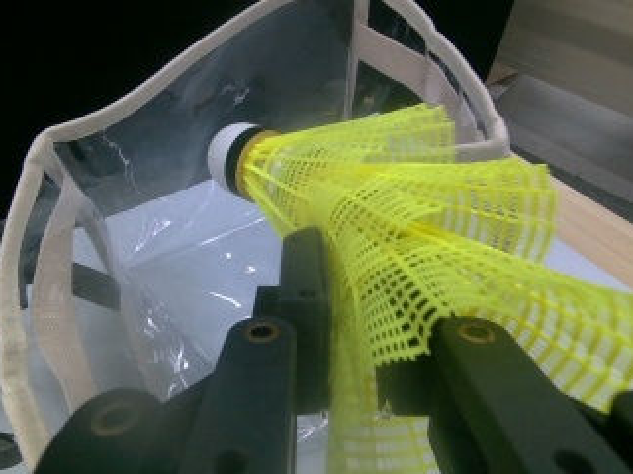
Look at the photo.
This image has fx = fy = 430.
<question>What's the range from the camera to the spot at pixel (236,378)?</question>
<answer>2.3 in.</answer>
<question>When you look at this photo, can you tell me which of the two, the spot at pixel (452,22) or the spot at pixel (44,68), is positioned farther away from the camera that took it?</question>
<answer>The spot at pixel (452,22).</answer>
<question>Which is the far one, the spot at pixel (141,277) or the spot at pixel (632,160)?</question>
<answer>The spot at pixel (632,160).</answer>
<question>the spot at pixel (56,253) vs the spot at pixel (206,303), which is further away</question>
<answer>The spot at pixel (206,303).</answer>
